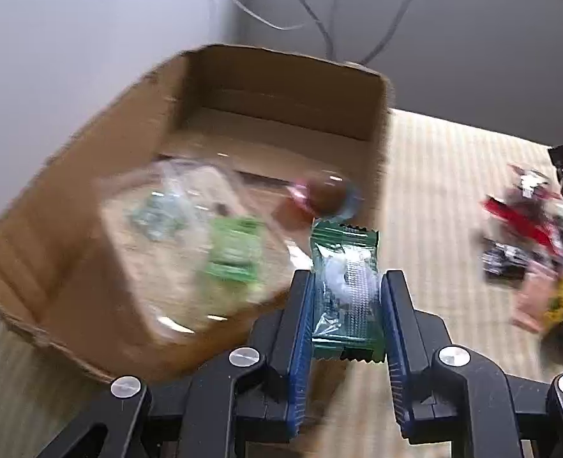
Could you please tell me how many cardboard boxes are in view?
One
Which of the box @ (75, 257) and pixel (336, 198) is the camera farther from?
Pixel (336, 198).
How far is pixel (219, 383) from where the picture was taken?
8 cm.
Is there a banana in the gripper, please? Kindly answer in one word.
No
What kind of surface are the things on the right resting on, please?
A pale, striped surface
